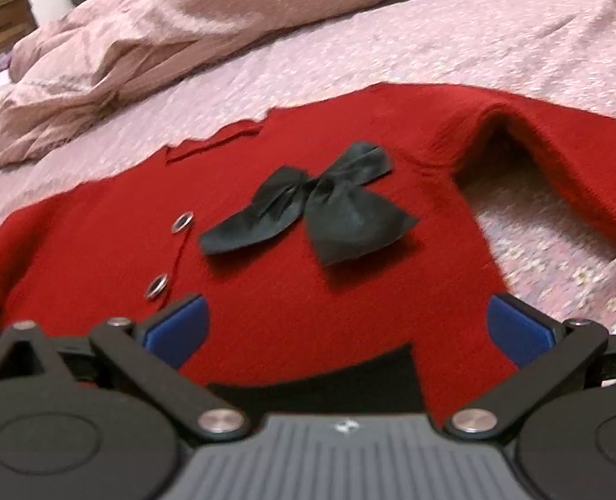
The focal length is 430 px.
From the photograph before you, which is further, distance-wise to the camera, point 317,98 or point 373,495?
point 317,98

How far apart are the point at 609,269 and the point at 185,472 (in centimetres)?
22.2

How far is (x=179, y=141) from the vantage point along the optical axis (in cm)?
51.6

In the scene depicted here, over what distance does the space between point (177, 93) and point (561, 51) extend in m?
0.585

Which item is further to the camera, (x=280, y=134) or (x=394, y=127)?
(x=280, y=134)

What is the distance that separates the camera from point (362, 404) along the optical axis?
199mm

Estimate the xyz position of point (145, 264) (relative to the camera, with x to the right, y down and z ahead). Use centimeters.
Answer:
(-12.9, 1.4, 33.0)

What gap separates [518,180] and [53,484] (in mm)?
291

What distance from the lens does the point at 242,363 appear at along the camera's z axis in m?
0.237

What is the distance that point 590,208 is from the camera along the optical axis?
199mm

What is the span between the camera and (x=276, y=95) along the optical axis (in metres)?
0.520

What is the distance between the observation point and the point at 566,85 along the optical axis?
31.2cm

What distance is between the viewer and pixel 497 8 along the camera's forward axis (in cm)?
51.0

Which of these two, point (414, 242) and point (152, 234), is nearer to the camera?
point (414, 242)

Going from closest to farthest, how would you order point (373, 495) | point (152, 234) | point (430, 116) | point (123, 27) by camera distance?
point (373, 495), point (430, 116), point (152, 234), point (123, 27)

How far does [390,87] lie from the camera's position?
38.6 centimetres

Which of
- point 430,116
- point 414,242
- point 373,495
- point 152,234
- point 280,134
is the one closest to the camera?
point 373,495

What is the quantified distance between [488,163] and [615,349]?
0.775ft

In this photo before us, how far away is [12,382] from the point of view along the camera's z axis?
61 mm

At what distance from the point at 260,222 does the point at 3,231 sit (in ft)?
1.012

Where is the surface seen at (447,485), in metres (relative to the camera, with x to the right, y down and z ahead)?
(0.016, 0.030, 0.047)

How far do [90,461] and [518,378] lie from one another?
0.224ft

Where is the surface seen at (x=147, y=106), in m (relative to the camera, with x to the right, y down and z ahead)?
(-0.282, -0.239, 0.686)
